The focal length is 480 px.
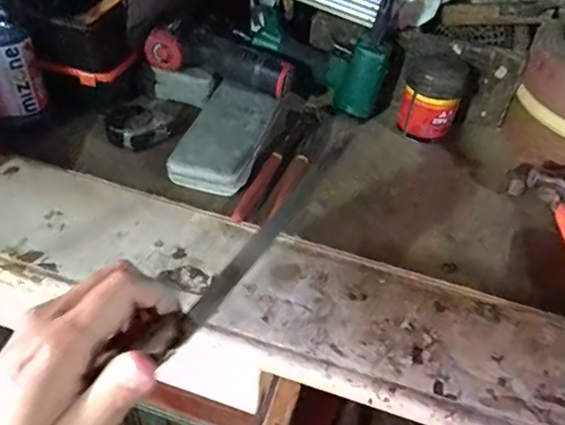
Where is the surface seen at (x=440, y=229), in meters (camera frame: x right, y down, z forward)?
(0.173, 0.018, 0.530)

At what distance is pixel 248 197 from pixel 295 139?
4.63 inches

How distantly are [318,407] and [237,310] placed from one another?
16.5 centimetres

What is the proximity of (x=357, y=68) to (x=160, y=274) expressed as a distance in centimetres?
34.7

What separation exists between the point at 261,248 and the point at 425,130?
27.0 cm

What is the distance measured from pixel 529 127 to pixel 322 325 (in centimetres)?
40.2

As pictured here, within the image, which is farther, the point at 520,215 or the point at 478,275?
the point at 520,215

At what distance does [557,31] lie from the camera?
0.59 m

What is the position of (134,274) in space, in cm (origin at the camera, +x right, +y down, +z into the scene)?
(-7.6, 3.2, 24.9)

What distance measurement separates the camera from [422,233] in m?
0.53

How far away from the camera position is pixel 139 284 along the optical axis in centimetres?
24.9

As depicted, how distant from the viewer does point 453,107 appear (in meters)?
0.59

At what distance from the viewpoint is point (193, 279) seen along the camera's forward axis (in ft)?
1.55

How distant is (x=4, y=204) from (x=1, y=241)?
0.06 m

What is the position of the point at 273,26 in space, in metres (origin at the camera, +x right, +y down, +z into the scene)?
(-0.012, -0.247, 0.642)

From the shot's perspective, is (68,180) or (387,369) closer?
(387,369)

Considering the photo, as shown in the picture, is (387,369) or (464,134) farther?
(464,134)

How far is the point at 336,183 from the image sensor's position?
0.57 metres

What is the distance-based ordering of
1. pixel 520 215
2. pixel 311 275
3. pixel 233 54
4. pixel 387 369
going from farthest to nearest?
pixel 233 54, pixel 520 215, pixel 311 275, pixel 387 369

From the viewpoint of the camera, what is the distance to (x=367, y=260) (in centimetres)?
50.2

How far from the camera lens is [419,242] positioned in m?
0.52

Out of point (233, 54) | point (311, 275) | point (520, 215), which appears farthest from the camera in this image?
point (233, 54)

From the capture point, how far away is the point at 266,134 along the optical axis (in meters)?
0.60
